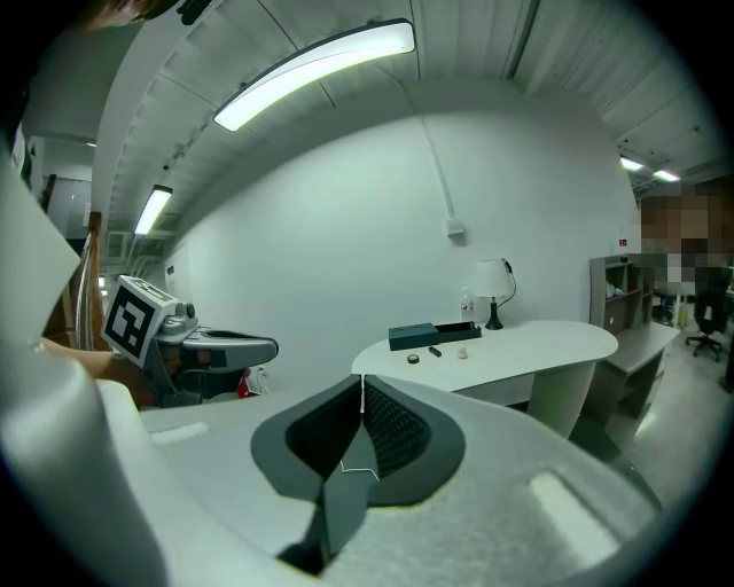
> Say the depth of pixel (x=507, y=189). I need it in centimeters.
Maybe 75.5 cm.
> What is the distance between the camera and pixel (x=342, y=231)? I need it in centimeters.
The camera is 107.7 cm from pixel (x=342, y=231).
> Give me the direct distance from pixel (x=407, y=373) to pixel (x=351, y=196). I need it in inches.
I get 41.0 in.
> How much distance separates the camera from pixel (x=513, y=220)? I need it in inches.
I'd say 30.5 in.
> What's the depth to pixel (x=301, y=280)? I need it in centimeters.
Roughly 120.6 cm from the viewpoint.
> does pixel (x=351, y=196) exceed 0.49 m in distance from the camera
Yes.
